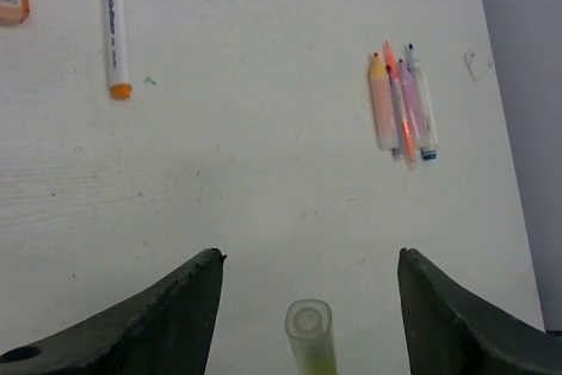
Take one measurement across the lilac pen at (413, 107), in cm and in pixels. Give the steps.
Physical size: about 10.0 cm
Edges: (403, 61), (422, 147)
Apparent size = sqrt((422 - 403)^2 + (147 - 61)^2) = 88 px
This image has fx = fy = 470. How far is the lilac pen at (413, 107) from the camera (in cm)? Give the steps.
Distance from the camera = focal length * physical size / apparent size = 470 * 10.0 / 88 = 53.4 cm
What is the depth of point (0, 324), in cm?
23.1
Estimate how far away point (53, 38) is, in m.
0.27
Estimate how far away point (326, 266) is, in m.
0.40
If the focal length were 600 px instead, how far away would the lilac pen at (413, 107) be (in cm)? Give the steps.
Distance from the camera = focal length * physical size / apparent size = 600 * 10.0 / 88 = 68.2 cm
